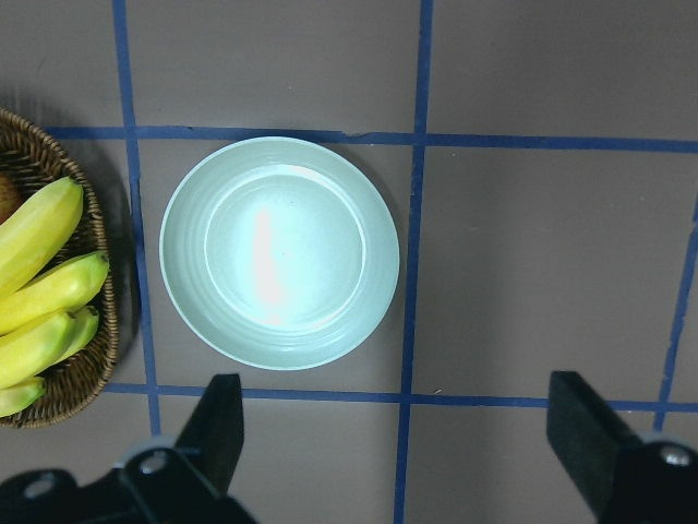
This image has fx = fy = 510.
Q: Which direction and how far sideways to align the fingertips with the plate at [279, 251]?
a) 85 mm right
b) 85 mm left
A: b) 85 mm left
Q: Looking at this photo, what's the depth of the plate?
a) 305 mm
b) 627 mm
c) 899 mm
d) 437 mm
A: d) 437 mm
